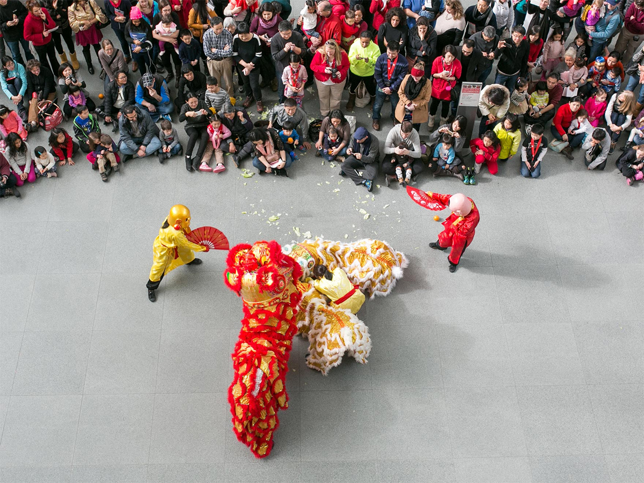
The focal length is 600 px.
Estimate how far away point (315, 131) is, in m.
7.980
